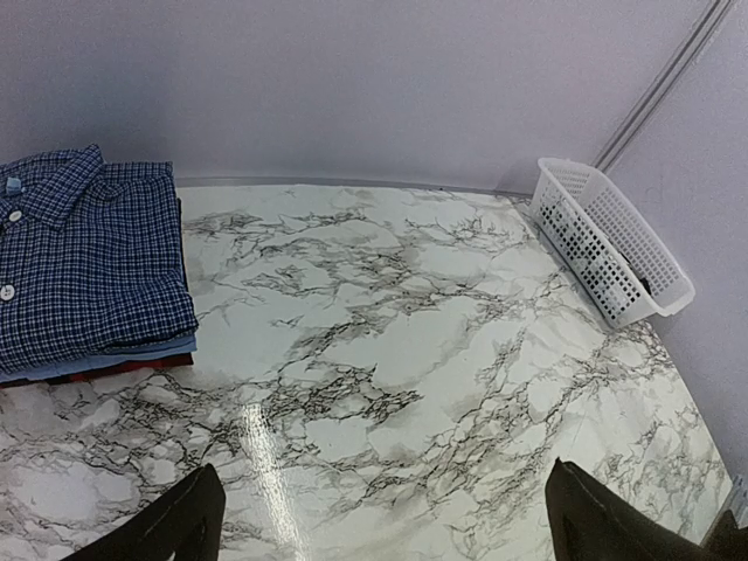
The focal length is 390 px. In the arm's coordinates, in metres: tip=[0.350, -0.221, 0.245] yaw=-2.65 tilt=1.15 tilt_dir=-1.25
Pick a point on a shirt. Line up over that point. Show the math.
Shirt: pixel (91, 279)
Spot straight below the gripper: (279, 534)
Offset right in the picture ≈ -0.183 m
Offset up in the picture ≈ 0.147 m
Picture right, in the arm's axes = (cos(yaw), sin(yaw)) = (cos(-2.65), sin(-2.65)) = (-0.882, -0.472)
Picture up, in the arm's axes = (-sin(yaw), cos(yaw)) = (0.472, -0.882)
Move = offset right × picture right + offset up × picture up = -0.183 × (-0.882, -0.472) + 0.147 × (0.472, -0.882) = (0.231, -0.043) m
Goal = tip + move = (0.350, -0.221) + (0.231, -0.043) = (0.581, -0.264) m
Length of the move = √(0.231² + (-0.043)²) = 0.235 m
Lined up to begin with (within 0.02 m)? 0.235 ≥ 0.02, so no
